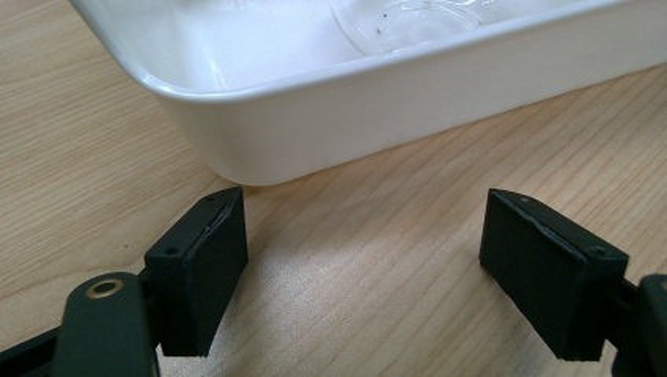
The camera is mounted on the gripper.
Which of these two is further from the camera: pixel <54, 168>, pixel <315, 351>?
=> pixel <54, 168>
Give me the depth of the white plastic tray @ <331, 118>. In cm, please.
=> 8.6 centimetres
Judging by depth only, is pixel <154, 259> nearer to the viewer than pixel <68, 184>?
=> yes
